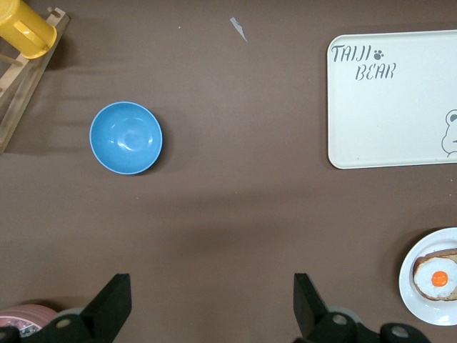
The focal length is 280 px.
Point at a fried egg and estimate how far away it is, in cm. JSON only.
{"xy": [435, 276], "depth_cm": 59.1}
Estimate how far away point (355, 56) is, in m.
0.549
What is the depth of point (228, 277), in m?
0.603
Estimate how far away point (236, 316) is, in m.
0.615
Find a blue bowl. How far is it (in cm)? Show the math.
Position in the image: (126, 132)
Edge pixels: (89, 137), (162, 137)
Span in the image = 162 - 89 = 73 px
True span ≈ 13.3 cm
Distance from the camera = focal length * true span / span in the image = 280 * 13.3 / 73 = 51.0 cm
